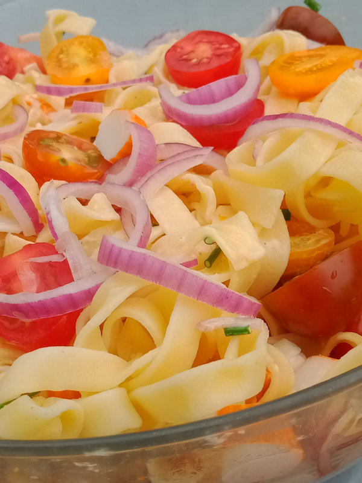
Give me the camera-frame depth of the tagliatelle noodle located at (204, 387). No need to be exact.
20 centimeters

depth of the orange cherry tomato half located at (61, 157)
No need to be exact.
28 centimeters

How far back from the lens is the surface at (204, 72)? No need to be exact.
33 centimeters

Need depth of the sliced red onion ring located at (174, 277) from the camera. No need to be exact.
21 centimeters

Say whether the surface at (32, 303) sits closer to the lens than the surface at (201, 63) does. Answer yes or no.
Yes

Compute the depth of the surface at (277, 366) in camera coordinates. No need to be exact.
22 centimeters

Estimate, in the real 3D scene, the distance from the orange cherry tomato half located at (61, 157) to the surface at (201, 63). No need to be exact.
8 centimeters

